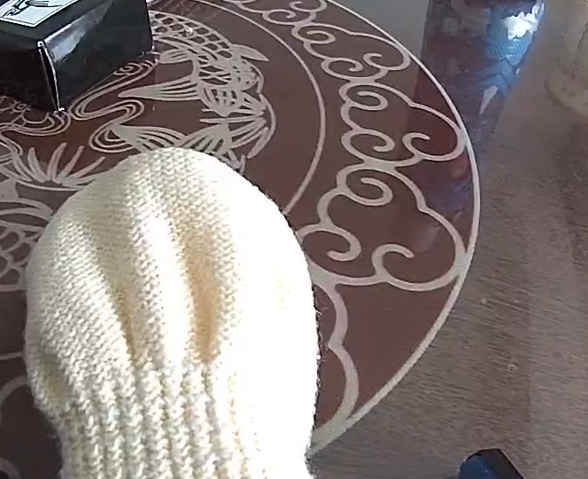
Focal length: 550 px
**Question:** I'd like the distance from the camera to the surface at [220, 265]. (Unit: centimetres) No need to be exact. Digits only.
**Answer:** 10

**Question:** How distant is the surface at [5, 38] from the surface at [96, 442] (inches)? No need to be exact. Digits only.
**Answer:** 6

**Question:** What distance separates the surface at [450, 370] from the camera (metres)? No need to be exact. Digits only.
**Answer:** 0.13

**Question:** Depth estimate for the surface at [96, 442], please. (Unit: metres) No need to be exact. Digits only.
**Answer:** 0.08

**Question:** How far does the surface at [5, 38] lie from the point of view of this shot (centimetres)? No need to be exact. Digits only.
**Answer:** 17

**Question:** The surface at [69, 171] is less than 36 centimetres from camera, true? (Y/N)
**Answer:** Y

